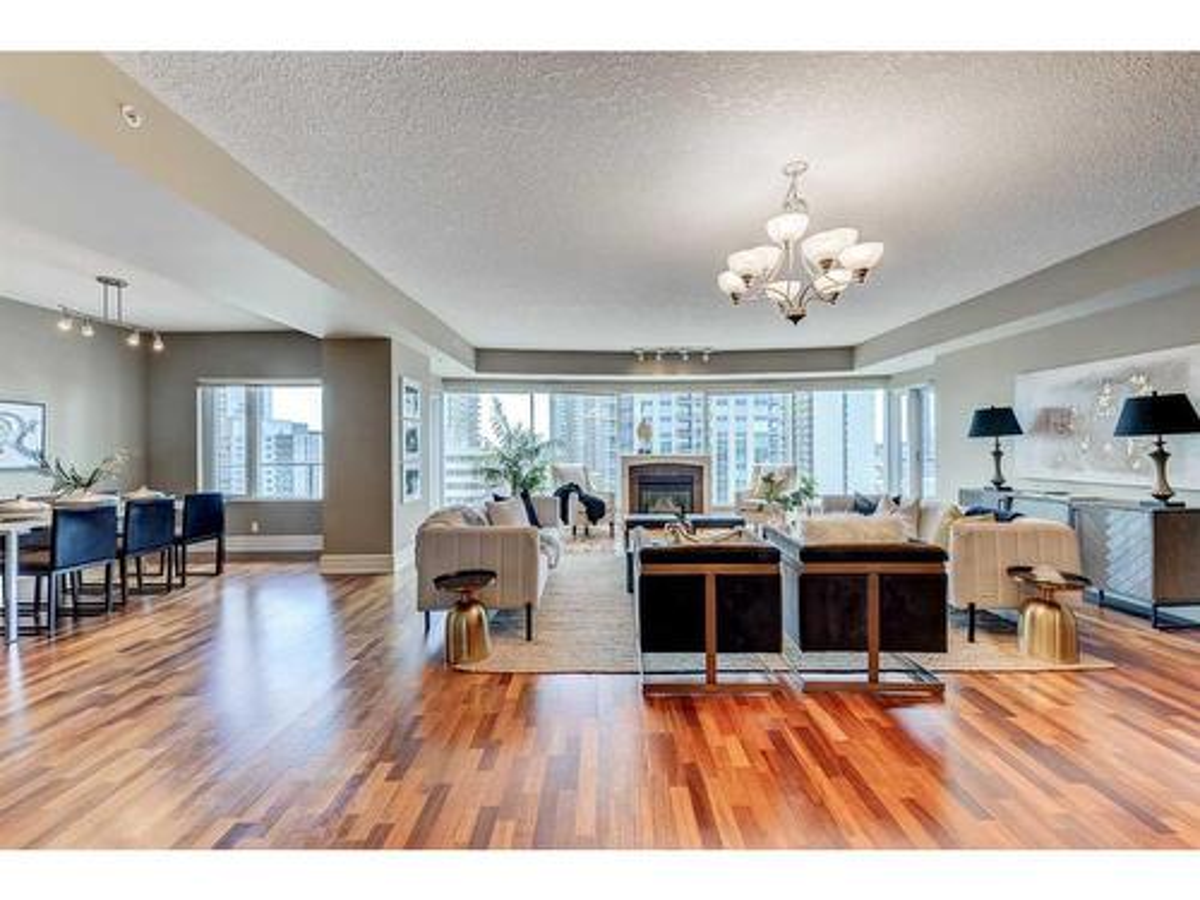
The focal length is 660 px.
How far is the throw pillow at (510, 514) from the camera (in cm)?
532.0
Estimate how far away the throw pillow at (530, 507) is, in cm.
659.0
